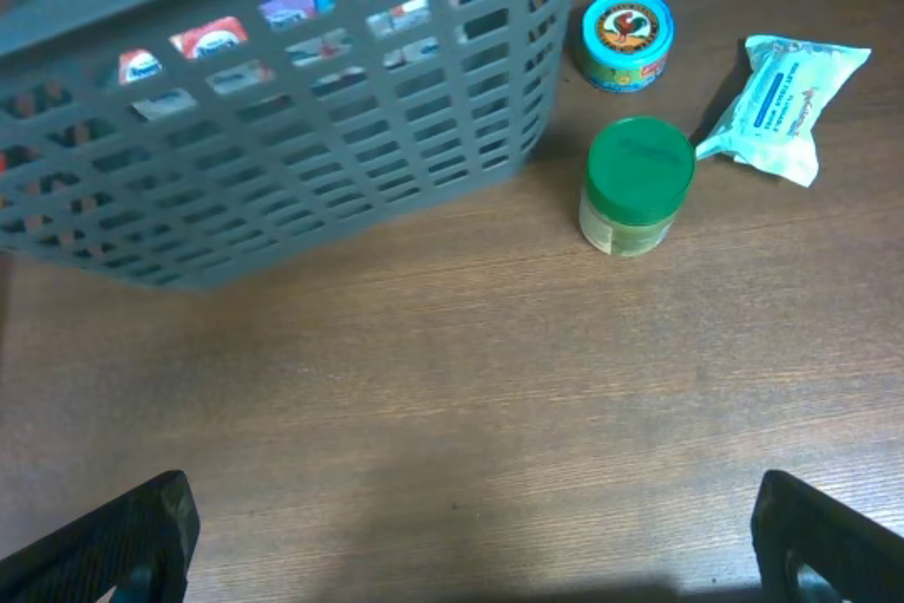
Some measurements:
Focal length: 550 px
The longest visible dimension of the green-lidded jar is 0.10 m.
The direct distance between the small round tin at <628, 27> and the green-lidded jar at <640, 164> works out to 0.16 m.
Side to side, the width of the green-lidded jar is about 0.06 m.
